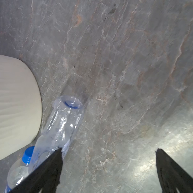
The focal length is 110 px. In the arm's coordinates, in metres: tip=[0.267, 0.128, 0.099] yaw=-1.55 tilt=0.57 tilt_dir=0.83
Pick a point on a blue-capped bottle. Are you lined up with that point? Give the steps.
Blue-capped bottle: pixel (19, 172)
Where the gripper would land: (131, 121)
Offset right in the image ≈ -0.222 m
Offset up in the image ≈ -0.116 m
Image right, in the arm's axes = (cos(yaw), sin(yaw)) = (cos(-1.55), sin(-1.55)) = (0.021, -1.000)
Image up, in the arm's axes = (-sin(yaw), cos(yaw)) = (1.000, 0.021)
Move = offset right · image right + offset up · image up = -0.222 · (0.021, -1.000) + (-0.116) · (1.000, 0.021) = (-0.121, 0.220) m
Target = tip + move = (0.267, 0.128) + (-0.121, 0.220) = (0.146, 0.348) m
Length of the move = √((-0.121)² + 0.220²) = 0.251 m
Lined up (within 0.02 m)? 0.251 ≥ 0.02, so no
